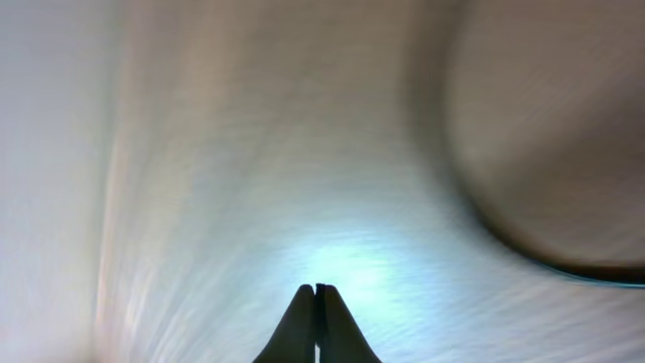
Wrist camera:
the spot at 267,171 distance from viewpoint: 18.7cm
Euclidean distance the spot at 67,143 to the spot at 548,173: 49.6cm
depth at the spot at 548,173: 9.3cm
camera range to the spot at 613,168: 8.3cm
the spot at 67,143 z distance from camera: 40.6cm
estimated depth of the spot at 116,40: 34.1cm
